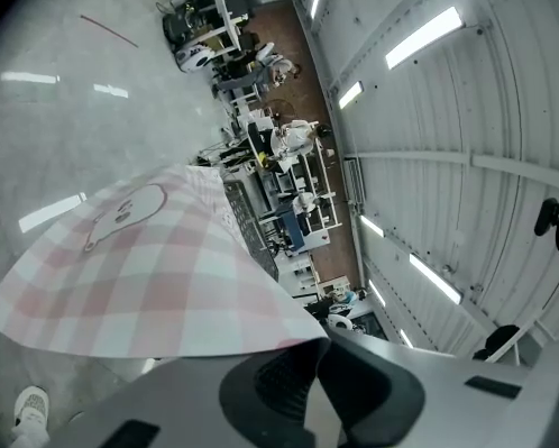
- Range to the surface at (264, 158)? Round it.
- 177cm or so.
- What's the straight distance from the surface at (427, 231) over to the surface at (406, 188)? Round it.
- 83cm
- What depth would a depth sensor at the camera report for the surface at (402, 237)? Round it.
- I'd say 282cm.
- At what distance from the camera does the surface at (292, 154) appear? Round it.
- It's 216cm away.
